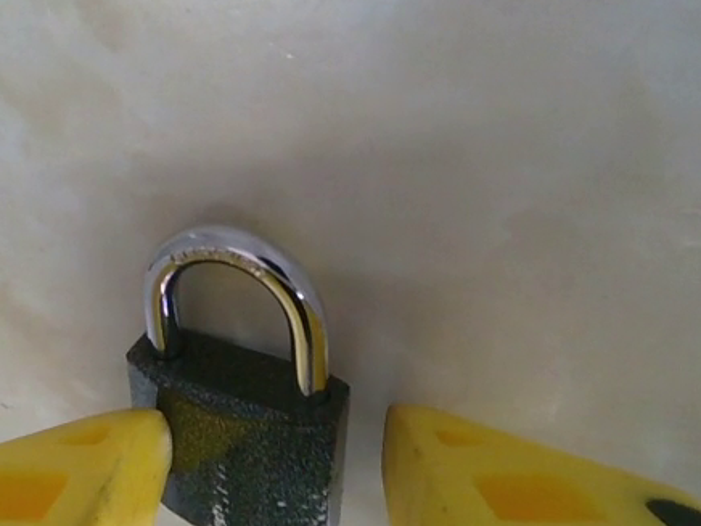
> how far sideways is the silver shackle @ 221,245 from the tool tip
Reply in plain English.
About 0.7 cm to the left.
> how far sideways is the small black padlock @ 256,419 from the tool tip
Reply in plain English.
About 0.2 cm to the left.
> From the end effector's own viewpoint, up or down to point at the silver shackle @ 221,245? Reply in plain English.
It has to go up to point at the silver shackle @ 221,245.
